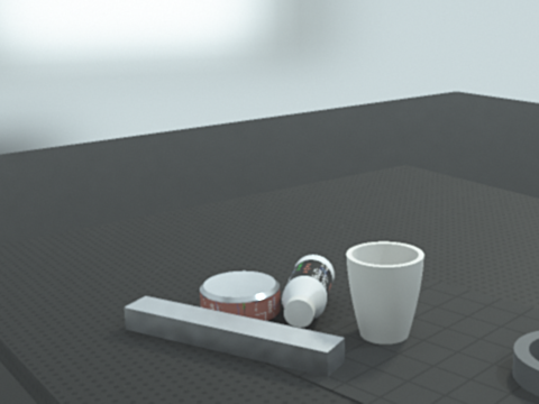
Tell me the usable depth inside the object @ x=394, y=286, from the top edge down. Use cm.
around 8 cm
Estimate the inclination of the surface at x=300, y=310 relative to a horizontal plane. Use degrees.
around 90 deg
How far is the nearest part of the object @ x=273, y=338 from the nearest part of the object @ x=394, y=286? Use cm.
around 4 cm
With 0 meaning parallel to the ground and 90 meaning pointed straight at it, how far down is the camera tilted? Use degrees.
around 15 deg
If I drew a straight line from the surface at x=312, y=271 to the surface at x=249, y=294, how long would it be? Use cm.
around 7 cm
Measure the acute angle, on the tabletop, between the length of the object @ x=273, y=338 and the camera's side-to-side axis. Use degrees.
around 31 deg
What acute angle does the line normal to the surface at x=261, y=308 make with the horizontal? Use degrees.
around 0 deg
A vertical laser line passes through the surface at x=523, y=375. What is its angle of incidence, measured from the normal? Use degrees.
around 90 deg
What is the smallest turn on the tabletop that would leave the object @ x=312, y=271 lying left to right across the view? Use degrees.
around 79 deg
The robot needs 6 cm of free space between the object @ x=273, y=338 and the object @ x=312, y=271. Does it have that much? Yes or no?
no
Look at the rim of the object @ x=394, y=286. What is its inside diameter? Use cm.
around 7 cm
